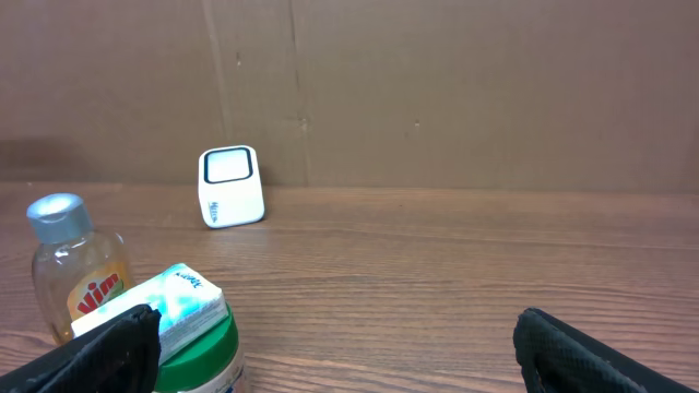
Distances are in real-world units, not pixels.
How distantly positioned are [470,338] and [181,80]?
0.604 meters

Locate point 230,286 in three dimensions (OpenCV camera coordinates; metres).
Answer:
(-0.132, 0.105, 0.406)

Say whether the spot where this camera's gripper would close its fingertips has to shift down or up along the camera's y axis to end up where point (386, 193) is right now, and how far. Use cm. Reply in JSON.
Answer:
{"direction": "up", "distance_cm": 3.7}

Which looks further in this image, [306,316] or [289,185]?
[289,185]

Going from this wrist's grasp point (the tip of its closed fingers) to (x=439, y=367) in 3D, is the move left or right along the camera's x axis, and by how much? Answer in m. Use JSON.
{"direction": "right", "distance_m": 0.079}

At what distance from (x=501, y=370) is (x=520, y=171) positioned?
385 mm

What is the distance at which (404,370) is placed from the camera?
295 mm

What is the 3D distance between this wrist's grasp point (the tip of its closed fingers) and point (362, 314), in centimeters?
27.6

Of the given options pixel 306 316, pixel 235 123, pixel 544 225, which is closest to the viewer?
pixel 306 316

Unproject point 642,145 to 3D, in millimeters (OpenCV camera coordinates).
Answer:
(456, -76, 539)

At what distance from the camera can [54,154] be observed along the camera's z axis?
74.1cm

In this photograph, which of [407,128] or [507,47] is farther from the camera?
[407,128]

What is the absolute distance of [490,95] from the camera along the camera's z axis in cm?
54.7

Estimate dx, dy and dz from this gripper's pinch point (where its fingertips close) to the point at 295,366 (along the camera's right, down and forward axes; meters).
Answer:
(-0.044, 0.113, 0.210)

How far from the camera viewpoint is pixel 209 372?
22.4 cm

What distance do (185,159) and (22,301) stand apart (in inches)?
13.89

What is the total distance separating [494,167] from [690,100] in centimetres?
27.6

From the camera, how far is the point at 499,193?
0.592m

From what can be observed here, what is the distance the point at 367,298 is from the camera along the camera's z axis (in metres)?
0.378

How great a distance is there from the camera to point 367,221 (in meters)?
0.531

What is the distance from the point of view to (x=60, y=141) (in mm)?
725

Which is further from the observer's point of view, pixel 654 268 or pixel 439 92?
pixel 439 92

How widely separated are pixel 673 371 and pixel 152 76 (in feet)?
2.580

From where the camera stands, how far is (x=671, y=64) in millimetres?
490

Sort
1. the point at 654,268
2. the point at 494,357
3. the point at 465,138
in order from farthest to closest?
1. the point at 465,138
2. the point at 654,268
3. the point at 494,357

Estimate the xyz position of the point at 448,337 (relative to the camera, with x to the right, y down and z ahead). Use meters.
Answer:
(0.094, 0.131, 0.324)

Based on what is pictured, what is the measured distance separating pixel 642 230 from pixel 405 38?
0.425m
